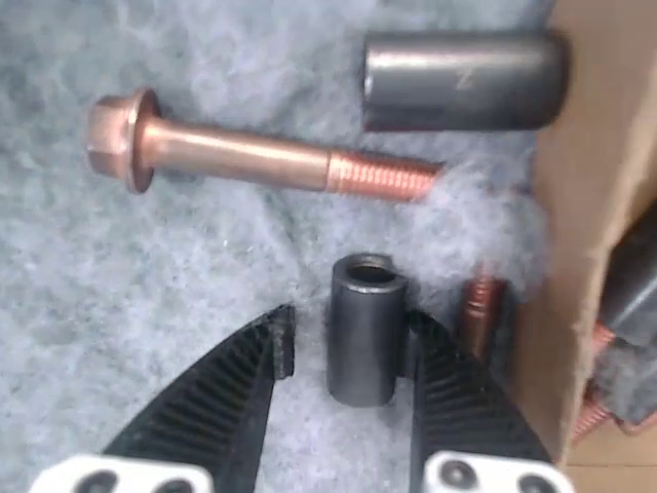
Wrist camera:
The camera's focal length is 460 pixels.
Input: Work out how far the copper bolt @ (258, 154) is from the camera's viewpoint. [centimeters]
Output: 9.7 cm
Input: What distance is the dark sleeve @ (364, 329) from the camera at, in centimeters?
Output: 10.9 cm
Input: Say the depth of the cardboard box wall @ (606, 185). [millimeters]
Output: 74 mm
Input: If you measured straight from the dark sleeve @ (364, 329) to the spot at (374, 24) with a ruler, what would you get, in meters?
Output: 0.067 m
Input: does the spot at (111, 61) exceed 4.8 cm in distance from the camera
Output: yes
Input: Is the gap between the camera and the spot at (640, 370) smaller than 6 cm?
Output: no
